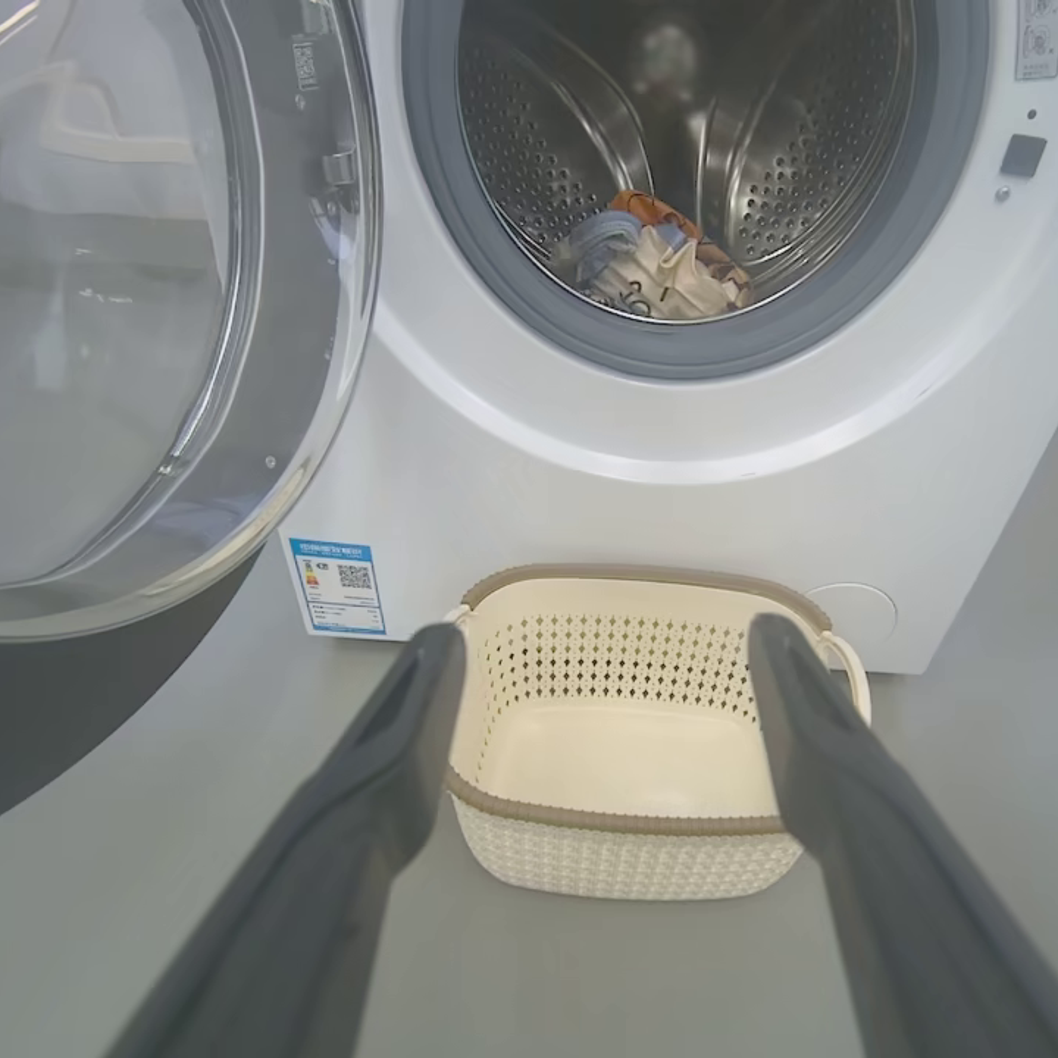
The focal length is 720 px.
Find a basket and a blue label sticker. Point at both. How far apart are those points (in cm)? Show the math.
Basket: at (609, 766), depth ~ 57.0 cm
Blue label sticker: at (335, 567), depth ~ 57.5 cm
Difference in the image plane ~ 26.9 cm
Depth difference = 57.5 - 57.0 = 0.5 cm
Distance = sqrt(difference in the image plane**2 + depth difference**2) = sqrt(26.9**2 + 0.5**2) = 26.9 cm
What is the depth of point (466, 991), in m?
0.429
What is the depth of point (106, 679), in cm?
29.4
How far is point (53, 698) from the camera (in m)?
0.272
